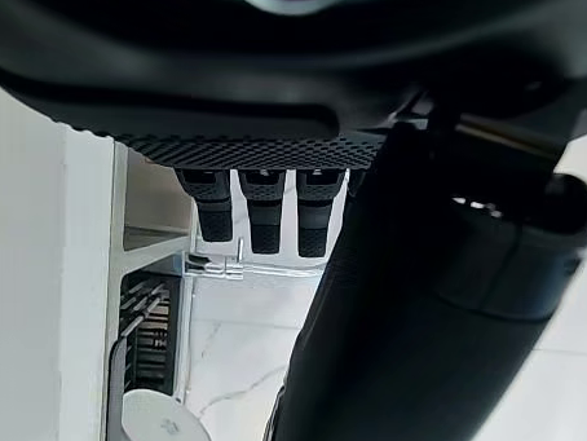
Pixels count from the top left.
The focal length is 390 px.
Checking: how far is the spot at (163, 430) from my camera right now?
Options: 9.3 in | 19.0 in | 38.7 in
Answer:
19.0 in
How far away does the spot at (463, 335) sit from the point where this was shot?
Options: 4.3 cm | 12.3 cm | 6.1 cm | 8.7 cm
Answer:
6.1 cm
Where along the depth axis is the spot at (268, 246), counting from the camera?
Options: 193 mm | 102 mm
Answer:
193 mm
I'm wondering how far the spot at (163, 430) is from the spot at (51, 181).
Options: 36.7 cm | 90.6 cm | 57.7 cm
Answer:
36.7 cm
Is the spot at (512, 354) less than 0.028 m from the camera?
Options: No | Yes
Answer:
No
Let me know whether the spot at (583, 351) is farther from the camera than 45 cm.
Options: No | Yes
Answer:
Yes
